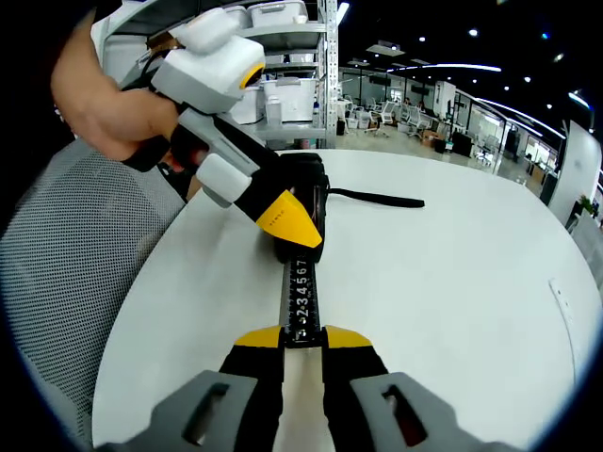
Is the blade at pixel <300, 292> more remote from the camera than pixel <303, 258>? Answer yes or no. No.
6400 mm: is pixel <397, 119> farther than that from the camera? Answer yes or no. No.
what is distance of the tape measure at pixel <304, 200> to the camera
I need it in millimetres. About 165 mm.
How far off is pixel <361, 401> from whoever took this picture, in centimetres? About 4.4 cm.
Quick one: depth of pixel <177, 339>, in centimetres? About 12.1 cm.
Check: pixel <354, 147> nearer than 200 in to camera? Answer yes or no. Yes.
